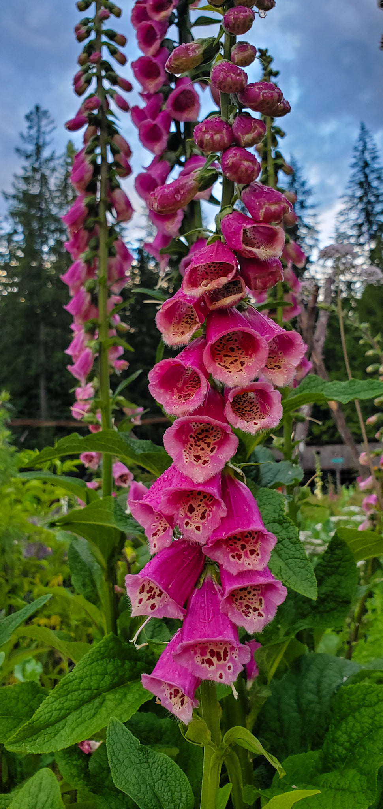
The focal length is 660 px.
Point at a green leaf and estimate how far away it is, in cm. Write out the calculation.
Location: (86, 699)
Endpoints: (14, 751), (136, 657)
Apparent size = sqrt((136 - 14)^2 + (751 - 657)^2) = 154 px
Real size: about 7.5 cm
Depth = focal length * real size / apparent size = 660 * 7.5 / 154 = 32.1 cm
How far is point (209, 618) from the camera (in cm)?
27.7
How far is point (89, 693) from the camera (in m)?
0.33
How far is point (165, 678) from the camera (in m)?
0.28
